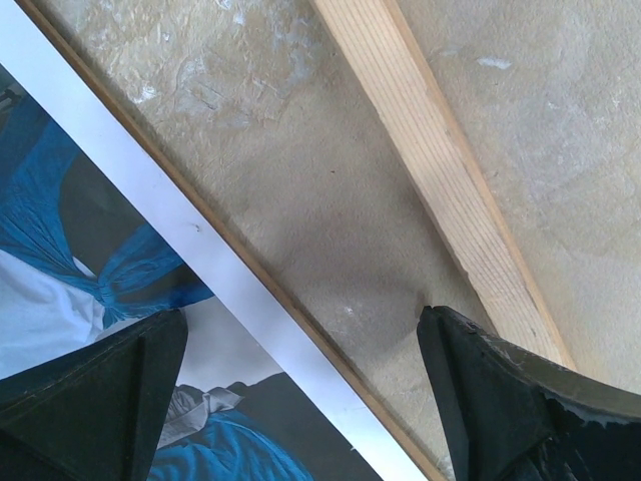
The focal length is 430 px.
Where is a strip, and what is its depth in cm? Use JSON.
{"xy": [366, 22], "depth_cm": 11.3}
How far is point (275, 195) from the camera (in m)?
0.139
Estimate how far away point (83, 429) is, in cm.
8.7
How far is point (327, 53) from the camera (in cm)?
12.4
